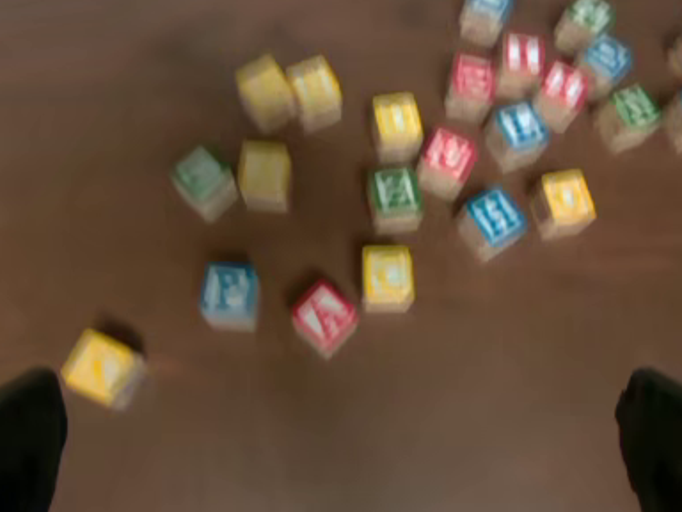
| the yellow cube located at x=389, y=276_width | 0.03 metres |
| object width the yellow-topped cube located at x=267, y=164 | 0.03 metres |
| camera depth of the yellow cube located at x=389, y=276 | 0.36 metres |
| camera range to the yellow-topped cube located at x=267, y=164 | 0.39 metres |
